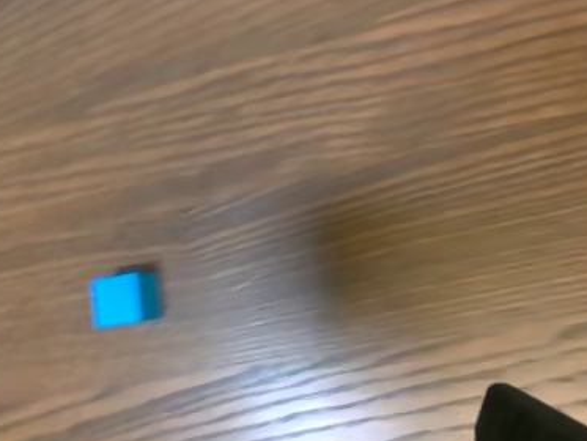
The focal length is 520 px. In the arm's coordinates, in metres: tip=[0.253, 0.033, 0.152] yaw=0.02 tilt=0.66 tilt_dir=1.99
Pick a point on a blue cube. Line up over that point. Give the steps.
Blue cube: pixel (123, 298)
Going straight down, the gripper lands at: (325, 344)
Error right in the image ≈ -0.100 m
Error up in the image ≈ 0.020 m
Image right, in the arm's axes = (cos(yaw), sin(yaw)) = (cos(0.02), sin(0.02)) = (1.000, 0.020)
Image up, in the arm's axes = (-sin(yaw), cos(yaw)) = (-0.020, 1.000)
Move = error right * image right + error up * image up = -0.100 * (1.000, 0.020) + 0.020 * (-0.020, 1.000) = (-0.100, 0.018) m
New position = tip + move = (0.253, 0.033) + (-0.100, 0.018) = (0.153, 0.051) m
Length of the move = sqrt((-0.100)^2 + 0.018^2) = 0.102 m
Lined up before the move (within 0.02 m)? 0.102 >= 0.02, so no
